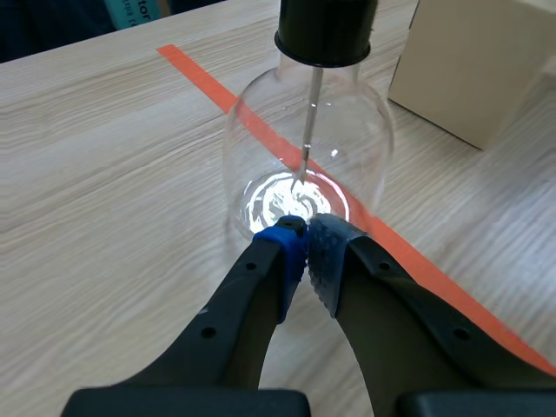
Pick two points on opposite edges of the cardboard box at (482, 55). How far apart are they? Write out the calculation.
Real size ≈ 9.6 cm
Opposite edges: (413, 18), (535, 85)
Apparent size = sqrt((535 - 413)^2 + (85 - 18)^2) = 139 px
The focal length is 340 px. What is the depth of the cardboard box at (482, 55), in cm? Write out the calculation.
Distance from the camera = focal length * real size / apparent size = 340 * 9.6 / 139 = 23.5 cm
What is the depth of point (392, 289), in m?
0.081
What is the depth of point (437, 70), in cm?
26.1
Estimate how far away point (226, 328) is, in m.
0.069
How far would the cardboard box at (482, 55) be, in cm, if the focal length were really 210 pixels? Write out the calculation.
Distance from the camera = focal length * real size / apparent size = 210 * 9.6 / 139 = 14.5 cm
